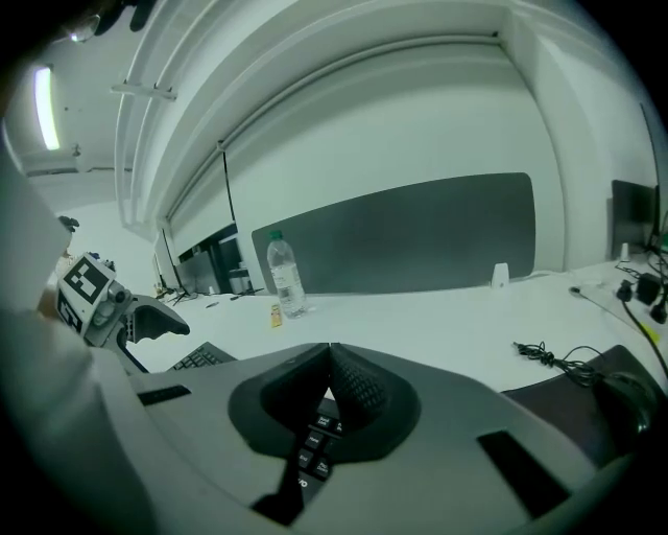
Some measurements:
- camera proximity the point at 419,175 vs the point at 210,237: The point at 419,175
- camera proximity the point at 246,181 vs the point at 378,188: The point at 378,188
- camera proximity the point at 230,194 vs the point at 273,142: The point at 273,142
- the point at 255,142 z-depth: 30.3 inches
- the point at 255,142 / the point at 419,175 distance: 36.9 inches
